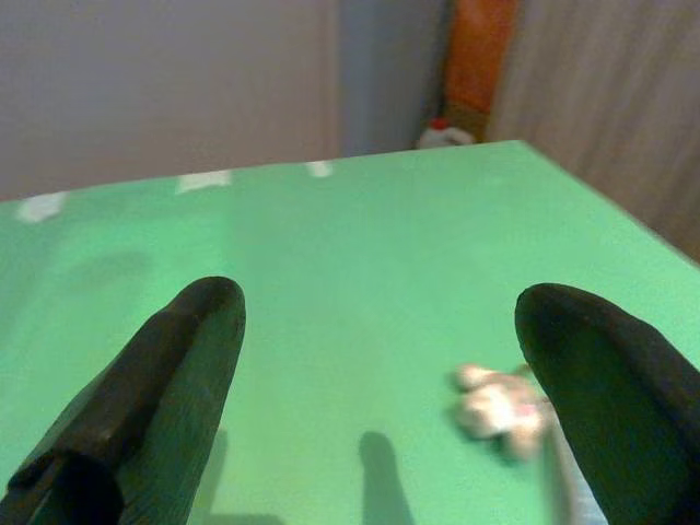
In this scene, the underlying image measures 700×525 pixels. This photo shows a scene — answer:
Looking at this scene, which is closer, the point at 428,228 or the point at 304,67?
the point at 428,228

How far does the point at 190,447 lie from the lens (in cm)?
7.1

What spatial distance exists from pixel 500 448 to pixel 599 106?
763 millimetres

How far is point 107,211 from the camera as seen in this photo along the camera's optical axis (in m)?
0.351

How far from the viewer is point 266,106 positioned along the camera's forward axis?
2.951 ft

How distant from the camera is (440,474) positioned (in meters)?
0.198

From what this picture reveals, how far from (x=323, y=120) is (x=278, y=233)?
0.724 metres

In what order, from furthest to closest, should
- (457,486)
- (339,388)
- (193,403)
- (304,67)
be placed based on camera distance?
(304,67)
(339,388)
(457,486)
(193,403)

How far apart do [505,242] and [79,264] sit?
0.995ft

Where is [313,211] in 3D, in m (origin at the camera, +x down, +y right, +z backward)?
(-0.043, -0.033, -0.358)

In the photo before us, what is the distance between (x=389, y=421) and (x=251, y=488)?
70 mm

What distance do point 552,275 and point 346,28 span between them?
779 mm

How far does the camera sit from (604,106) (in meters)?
0.769

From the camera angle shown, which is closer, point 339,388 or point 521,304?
point 521,304

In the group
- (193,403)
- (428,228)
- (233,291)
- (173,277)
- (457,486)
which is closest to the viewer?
(193,403)

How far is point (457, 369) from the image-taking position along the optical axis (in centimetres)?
24.2

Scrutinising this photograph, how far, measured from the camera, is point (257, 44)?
82.8cm

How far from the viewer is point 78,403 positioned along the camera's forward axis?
0.198 ft

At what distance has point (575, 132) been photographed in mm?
821

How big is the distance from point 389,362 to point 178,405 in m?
0.188

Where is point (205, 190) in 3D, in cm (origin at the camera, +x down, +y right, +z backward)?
(-6.3, -12.6, -37.6)

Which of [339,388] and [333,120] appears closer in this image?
[339,388]

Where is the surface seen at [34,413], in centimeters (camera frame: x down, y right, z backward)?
(7.3, -15.7, -21.9)
